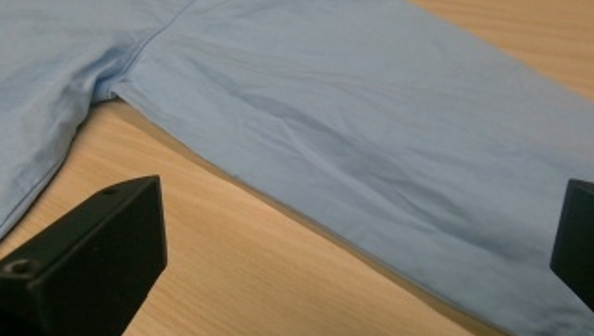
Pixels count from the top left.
> If I drew a straight line from the point at (330, 237) to the point at (398, 243), how long would it be in cm?
roughly 2.5 cm
> How far would I have to move to get from the table @ (563, 21) to the sleeve @ (407, 138) in a straight line in cm?
roughly 13.6 cm
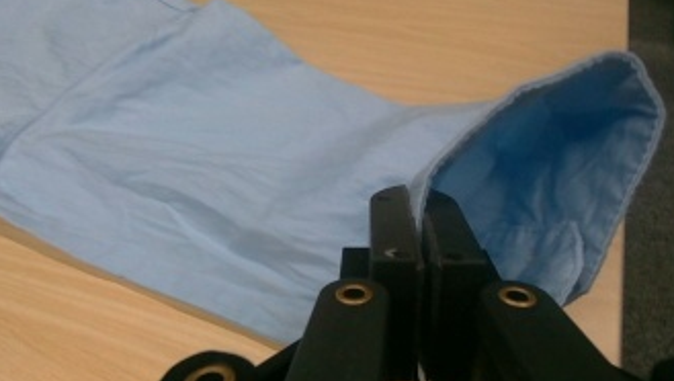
> If I drew a straight line from the point at (48, 361) to the point at (332, 218), how long would it be in cm?
roughly 11.1 cm
> How far would I have to move to get from the point at (433, 289) to the point at (242, 197) in a straight line in cm?
roughly 13.3 cm
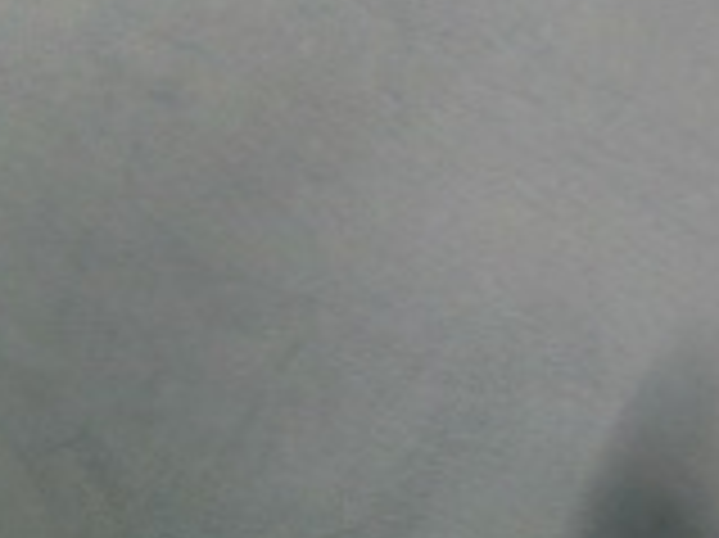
> If I drew a straight line from the point at (603, 65) to the shirt @ (232, 219), how long would it be in cm?
roughly 6.0 cm
> How far would I have to move to get from the point at (169, 508) to the point at (232, 413) in a straight line in cm?
roughly 1.4 cm
